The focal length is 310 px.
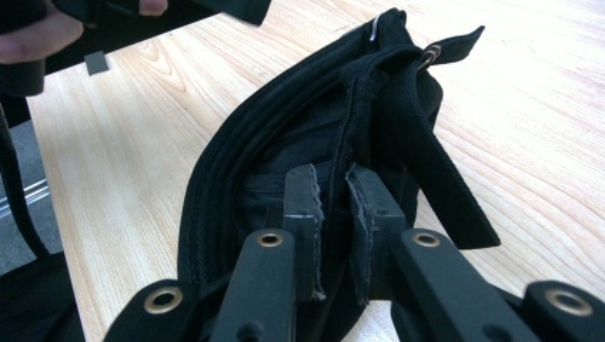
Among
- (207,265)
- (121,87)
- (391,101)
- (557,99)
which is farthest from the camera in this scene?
(121,87)

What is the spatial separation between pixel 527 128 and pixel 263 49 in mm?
255

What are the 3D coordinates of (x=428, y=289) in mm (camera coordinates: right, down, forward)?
(23, 21, 55)

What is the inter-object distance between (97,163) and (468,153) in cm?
27.7

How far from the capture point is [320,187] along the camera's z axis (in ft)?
0.340

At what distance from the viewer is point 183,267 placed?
0.137 metres

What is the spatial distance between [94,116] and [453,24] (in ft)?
1.236

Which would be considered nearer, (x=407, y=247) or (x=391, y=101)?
(x=407, y=247)

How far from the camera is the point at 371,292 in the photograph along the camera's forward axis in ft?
0.261

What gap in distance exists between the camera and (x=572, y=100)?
245 mm

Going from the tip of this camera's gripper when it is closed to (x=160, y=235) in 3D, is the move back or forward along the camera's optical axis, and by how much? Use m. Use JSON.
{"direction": "forward", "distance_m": 0.080}

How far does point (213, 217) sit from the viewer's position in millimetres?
141

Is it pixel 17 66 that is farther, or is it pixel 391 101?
pixel 17 66

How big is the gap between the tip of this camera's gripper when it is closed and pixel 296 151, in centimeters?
4.6

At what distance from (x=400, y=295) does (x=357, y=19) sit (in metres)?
0.365

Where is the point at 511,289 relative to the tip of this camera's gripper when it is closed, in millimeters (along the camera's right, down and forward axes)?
(97, 54, 42)

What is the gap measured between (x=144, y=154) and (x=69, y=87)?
0.157 m

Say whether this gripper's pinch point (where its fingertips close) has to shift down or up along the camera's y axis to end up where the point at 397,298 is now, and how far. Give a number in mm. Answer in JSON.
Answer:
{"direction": "down", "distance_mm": 22}

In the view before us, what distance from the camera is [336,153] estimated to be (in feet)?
0.343

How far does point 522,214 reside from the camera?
18.2 centimetres

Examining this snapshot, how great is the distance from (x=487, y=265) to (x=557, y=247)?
0.041 metres

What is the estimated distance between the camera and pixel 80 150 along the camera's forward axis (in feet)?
0.822

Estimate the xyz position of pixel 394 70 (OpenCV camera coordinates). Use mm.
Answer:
(35, -38, 117)

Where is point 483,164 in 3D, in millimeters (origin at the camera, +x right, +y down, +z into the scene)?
(123, -4, 209)

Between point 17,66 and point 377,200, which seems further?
point 17,66

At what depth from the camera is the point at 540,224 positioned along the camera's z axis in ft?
0.580

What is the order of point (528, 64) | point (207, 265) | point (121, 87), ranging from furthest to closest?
point (121, 87), point (528, 64), point (207, 265)
